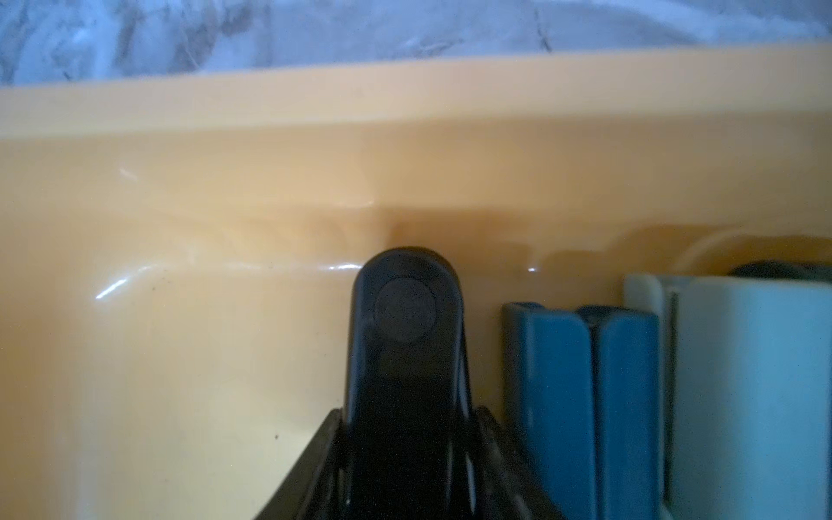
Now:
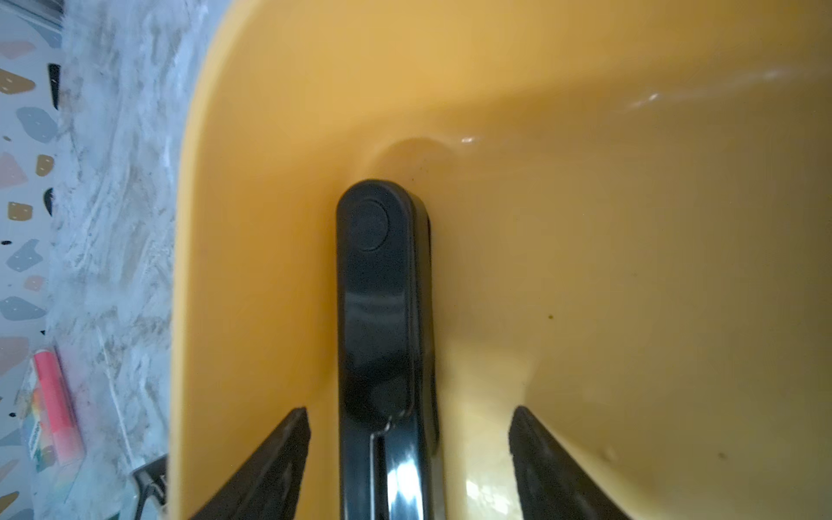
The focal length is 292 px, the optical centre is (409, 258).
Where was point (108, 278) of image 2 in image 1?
out of view
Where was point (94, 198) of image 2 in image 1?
out of view
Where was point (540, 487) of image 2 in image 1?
on the gripper
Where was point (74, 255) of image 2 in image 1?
out of view
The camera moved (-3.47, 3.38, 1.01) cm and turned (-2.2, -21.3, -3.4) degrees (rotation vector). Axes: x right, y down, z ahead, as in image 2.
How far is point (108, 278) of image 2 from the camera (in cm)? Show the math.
In image 1: out of view, so can't triangulate
Depth by eye ≈ 28.5 cm
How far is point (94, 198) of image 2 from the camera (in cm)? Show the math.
In image 1: out of view, so can't triangulate
Depth by eye ≈ 30.5 cm
